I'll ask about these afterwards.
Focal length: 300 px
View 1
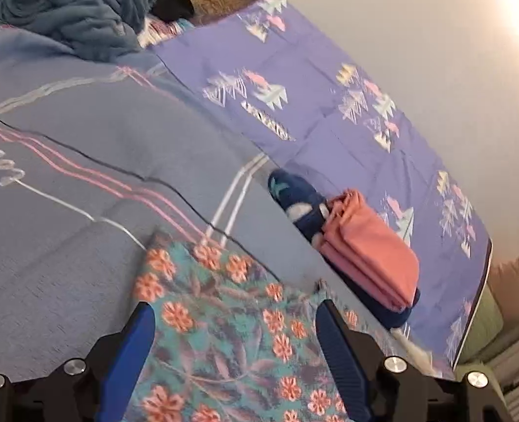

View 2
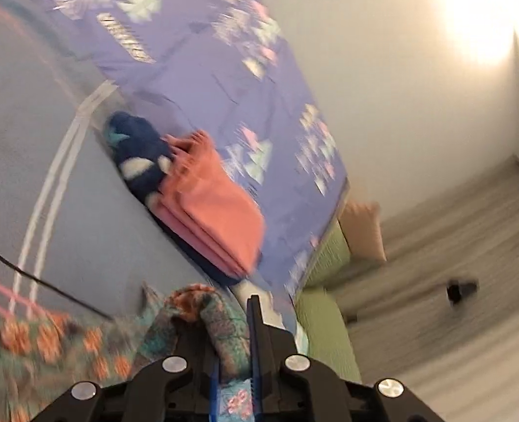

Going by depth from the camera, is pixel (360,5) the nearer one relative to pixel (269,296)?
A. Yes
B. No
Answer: B
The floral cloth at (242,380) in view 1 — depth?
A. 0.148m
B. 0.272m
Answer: A
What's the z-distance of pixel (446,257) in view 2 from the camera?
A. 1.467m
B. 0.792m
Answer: A
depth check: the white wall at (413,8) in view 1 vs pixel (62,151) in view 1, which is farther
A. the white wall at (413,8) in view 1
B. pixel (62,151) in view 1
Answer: A
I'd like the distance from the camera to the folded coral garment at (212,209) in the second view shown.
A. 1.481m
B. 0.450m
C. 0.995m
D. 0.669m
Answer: B
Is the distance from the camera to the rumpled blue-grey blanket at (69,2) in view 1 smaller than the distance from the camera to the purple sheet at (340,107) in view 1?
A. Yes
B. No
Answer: A
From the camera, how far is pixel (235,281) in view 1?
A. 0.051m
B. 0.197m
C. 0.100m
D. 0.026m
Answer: B
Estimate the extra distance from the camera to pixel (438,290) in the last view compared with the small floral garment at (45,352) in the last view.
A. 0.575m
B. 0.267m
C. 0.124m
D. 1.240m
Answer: D
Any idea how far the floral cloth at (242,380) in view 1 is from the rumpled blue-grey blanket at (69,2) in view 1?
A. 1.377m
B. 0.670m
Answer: B
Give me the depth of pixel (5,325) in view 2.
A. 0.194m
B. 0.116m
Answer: B
